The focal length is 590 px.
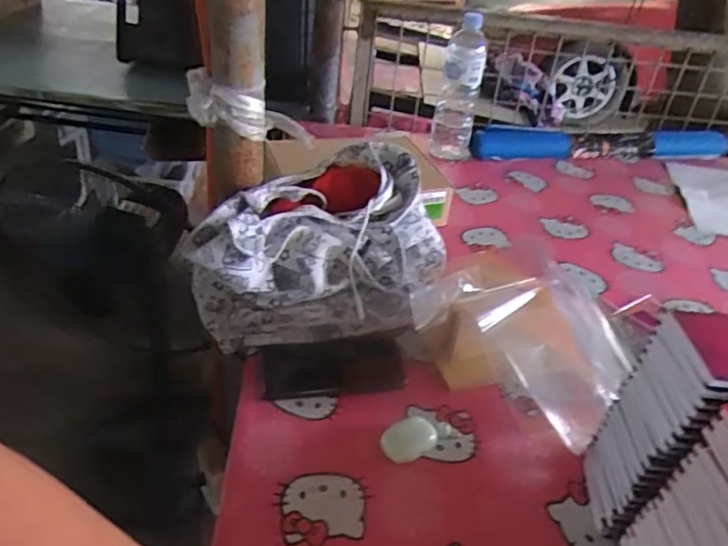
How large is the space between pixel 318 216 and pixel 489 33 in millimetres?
705

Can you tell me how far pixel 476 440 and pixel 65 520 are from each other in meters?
0.411

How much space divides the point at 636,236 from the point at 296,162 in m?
0.602

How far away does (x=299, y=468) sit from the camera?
58.2 centimetres

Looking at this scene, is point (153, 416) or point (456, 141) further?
point (153, 416)

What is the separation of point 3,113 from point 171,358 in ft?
2.768

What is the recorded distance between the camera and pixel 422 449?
0.596 m

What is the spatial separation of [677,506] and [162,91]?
1.870 metres

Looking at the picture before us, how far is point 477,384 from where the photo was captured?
2.253 feet

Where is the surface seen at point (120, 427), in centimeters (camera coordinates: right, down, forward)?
(-69.7, 44.2, 167.9)

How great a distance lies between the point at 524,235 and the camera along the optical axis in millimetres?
969

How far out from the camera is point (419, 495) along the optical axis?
570 millimetres

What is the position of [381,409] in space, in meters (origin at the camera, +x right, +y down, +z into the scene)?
(0.019, 0.148, 0.642)

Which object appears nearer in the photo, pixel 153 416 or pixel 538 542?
pixel 538 542

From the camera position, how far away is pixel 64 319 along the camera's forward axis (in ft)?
5.786

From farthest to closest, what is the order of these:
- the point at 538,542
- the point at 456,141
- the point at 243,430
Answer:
the point at 456,141 > the point at 243,430 > the point at 538,542

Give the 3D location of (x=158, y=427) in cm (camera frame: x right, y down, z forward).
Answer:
(-58.8, 44.1, 167.7)

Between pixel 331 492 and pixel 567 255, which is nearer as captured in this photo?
pixel 331 492

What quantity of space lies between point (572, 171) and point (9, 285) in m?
1.636

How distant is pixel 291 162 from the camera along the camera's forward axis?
3.374 feet

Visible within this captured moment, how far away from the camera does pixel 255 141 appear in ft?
2.286

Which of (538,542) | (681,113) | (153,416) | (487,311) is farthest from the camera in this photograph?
(153,416)

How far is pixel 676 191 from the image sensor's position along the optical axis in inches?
45.70
